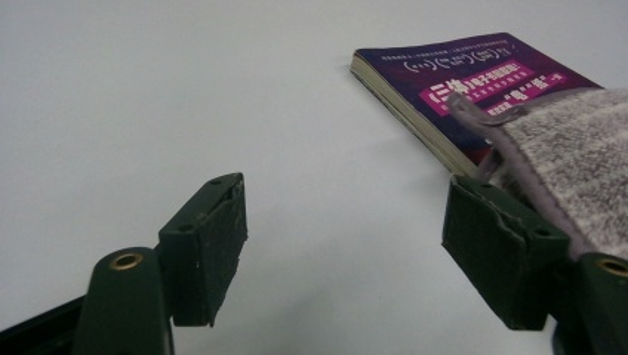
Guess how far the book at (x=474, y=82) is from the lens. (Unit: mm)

about 244 millimetres

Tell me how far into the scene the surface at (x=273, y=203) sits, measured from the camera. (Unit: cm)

about 16.1 centimetres

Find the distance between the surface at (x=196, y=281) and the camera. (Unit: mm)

about 70 millimetres

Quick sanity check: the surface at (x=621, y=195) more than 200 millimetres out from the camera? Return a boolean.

false

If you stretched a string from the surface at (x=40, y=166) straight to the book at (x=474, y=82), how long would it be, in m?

about 0.281 metres

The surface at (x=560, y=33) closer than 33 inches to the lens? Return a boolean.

true

